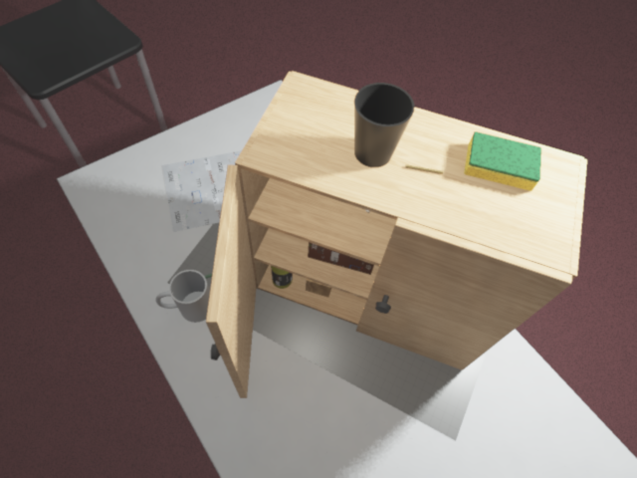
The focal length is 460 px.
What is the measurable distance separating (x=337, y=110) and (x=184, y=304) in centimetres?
47.8

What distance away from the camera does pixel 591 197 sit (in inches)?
80.12

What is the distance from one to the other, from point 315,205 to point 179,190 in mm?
501

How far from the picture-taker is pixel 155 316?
1004 mm

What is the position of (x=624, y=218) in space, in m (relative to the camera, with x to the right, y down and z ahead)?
(1.314, -0.088, 1.987)

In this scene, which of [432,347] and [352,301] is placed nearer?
[432,347]

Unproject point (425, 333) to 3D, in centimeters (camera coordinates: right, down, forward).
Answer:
(20.5, 18.0, 88.7)

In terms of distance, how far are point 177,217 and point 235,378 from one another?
493mm

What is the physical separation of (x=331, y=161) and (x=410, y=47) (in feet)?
6.816

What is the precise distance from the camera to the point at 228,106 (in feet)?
4.358

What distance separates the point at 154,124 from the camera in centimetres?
211.2

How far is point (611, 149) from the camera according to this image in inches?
86.04

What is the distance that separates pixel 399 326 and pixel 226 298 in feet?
1.361

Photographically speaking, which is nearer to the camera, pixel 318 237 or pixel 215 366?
pixel 318 237

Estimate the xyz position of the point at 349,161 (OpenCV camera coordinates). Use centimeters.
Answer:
(4.6, -11.4, 68.2)

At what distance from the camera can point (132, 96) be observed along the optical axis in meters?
2.195

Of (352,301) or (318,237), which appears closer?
(318,237)

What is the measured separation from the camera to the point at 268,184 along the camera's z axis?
83.0 cm

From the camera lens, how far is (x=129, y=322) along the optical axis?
5.390 ft

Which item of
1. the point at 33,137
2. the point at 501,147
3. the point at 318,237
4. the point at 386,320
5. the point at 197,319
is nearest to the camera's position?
the point at 501,147

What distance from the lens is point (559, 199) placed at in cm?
66.7

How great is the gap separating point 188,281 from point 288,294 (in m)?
0.217

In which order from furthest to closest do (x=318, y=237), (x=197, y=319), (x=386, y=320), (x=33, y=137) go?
(x=33, y=137), (x=197, y=319), (x=386, y=320), (x=318, y=237)
